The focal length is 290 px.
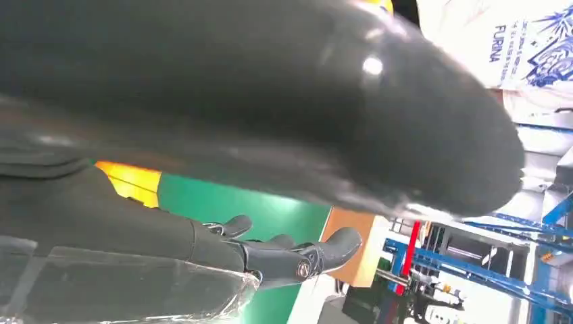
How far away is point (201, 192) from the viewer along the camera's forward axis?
37.6 cm

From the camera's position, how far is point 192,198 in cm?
36.6
